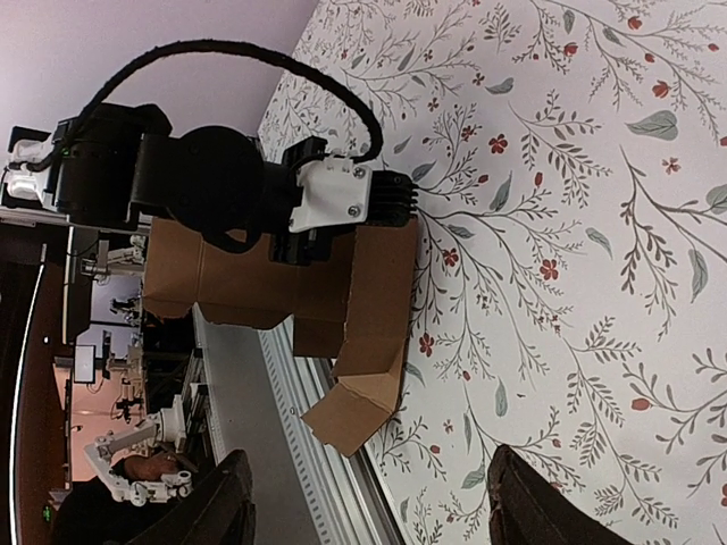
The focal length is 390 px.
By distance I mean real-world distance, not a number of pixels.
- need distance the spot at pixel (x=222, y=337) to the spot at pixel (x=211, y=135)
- 69.1 centimetres.
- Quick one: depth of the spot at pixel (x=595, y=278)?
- 20.2 centimetres.
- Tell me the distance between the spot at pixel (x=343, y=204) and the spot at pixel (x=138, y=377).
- 379.8 centimetres.
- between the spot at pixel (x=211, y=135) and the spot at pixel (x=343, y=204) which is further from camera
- The spot at pixel (x=343, y=204).
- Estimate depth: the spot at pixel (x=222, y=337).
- 79.5 centimetres.
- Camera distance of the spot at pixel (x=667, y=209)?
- 16.7 centimetres.
